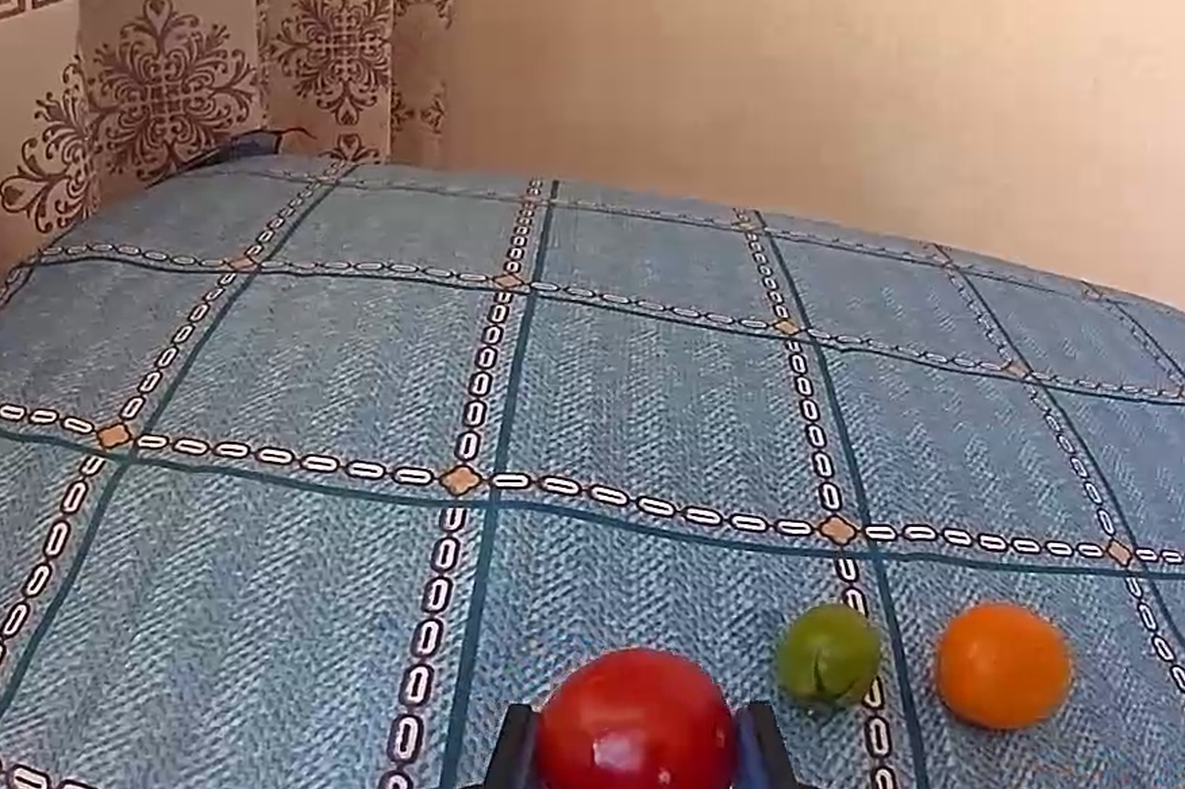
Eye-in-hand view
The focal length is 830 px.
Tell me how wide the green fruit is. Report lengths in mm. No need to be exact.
28 millimetres
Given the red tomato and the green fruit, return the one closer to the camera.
the red tomato
